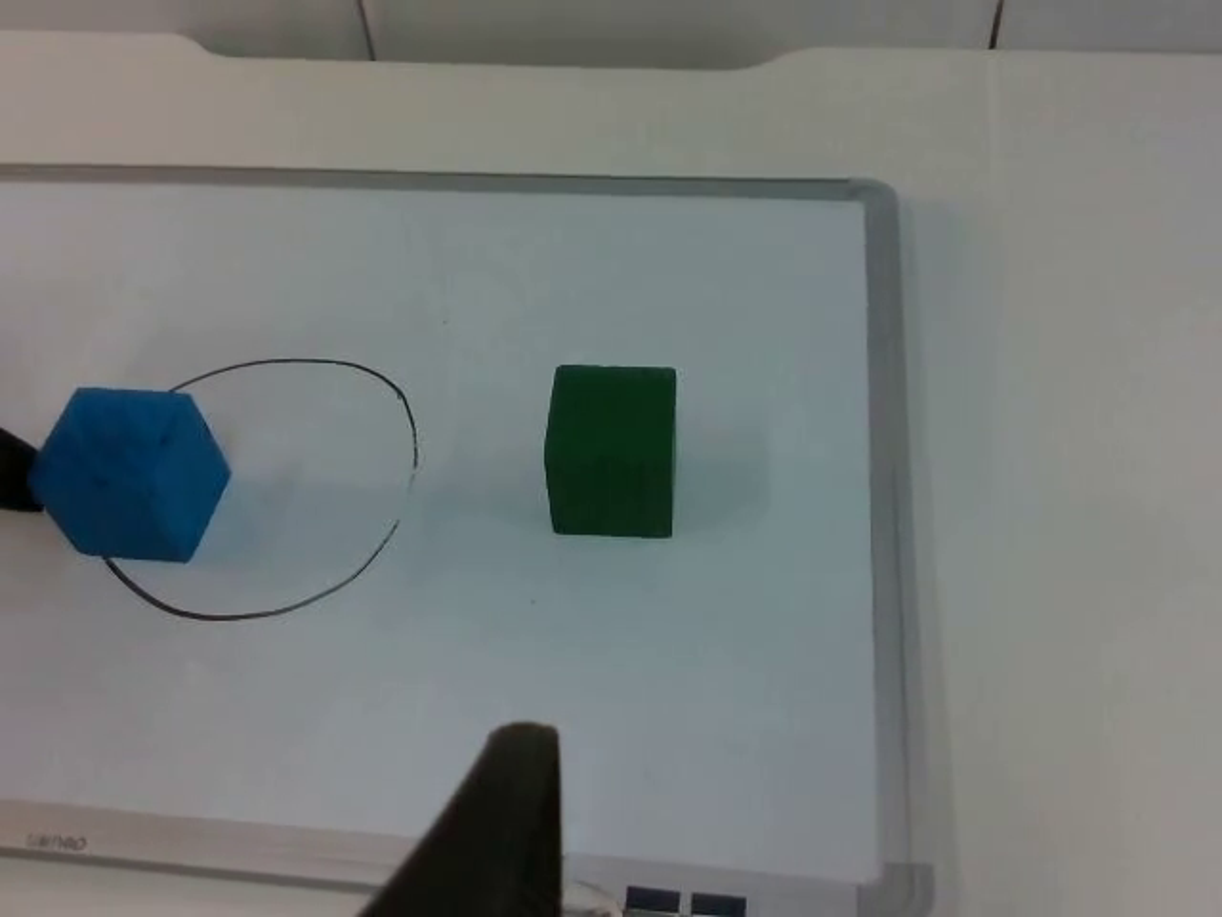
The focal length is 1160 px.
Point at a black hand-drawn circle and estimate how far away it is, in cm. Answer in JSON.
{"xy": [277, 362], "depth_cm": 55.0}
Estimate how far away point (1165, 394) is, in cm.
50.2
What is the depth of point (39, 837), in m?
0.406
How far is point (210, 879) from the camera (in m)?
0.392
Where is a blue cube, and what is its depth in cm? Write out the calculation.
Location: (128, 476)
Edges: (124, 556), (134, 390)
Apparent size = sqrt((134 - 124)^2 + (556 - 390)^2) = 166 px
True size: about 6.7 cm
Distance = focal length * true size / apparent size = 1160 * 6.7 / 166 = 46.8 cm
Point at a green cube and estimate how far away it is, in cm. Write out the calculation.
Location: (608, 449)
Edges: (607, 534), (612, 368)
Apparent size = sqrt((612 - 607)^2 + (534 - 368)^2) = 166 px
True size: about 6.6 cm
Distance = focal length * true size / apparent size = 1160 * 6.6 / 166 = 46.1 cm
